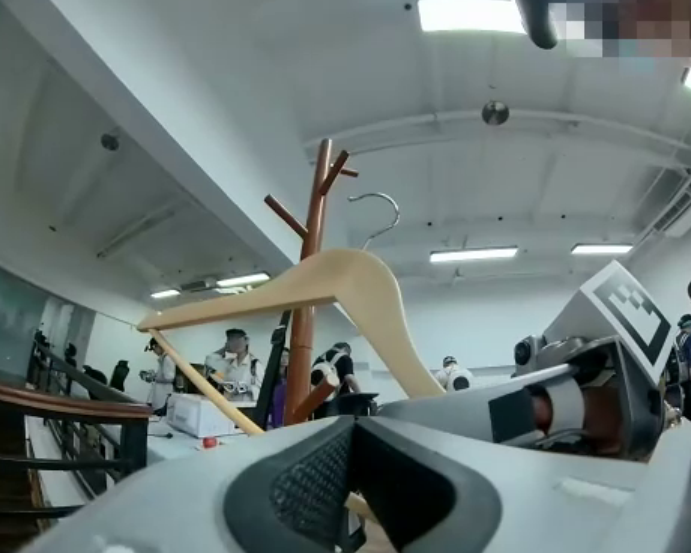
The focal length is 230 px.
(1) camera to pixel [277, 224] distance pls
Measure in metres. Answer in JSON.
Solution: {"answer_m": 1.73}
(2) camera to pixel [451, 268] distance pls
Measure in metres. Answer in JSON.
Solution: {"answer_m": 3.73}
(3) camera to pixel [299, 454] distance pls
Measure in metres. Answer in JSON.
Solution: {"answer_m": 0.06}
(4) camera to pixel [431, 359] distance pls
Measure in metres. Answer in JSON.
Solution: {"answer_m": 3.58}
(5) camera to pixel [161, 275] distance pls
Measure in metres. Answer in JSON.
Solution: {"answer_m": 4.74}
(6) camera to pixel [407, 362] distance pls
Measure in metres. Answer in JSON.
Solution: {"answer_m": 0.12}
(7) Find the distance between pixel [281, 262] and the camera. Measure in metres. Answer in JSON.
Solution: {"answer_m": 1.88}
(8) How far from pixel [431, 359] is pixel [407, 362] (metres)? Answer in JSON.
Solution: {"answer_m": 3.99}
